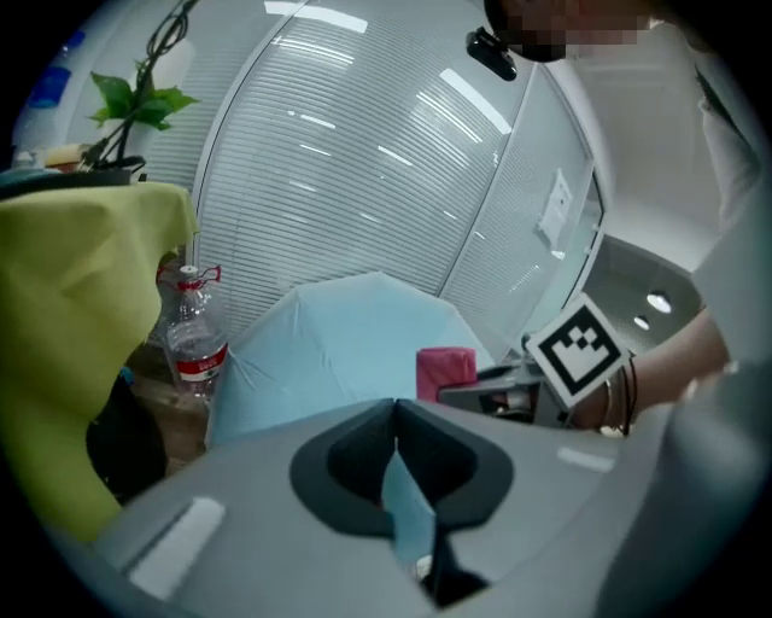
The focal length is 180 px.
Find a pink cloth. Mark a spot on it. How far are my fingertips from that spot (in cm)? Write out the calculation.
Where the fingertips would meet: at (400, 392), depth ≈ 11.0 cm
Pink cloth: at (446, 369), depth ≈ 20.7 cm
Forward = object depth − fingertip depth = 20.7 − 11.0 = 9.7 cm
Right of the fingertips ≈ 6.3 cm
Down from the fingertips ≈ 2.1 cm
Distance = √(forward² + right² + down²) = √(9.7² + 6.3² + 2.1²) = 11.8 cm
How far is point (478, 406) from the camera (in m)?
0.168
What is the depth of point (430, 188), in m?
0.676
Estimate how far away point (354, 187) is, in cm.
58.8
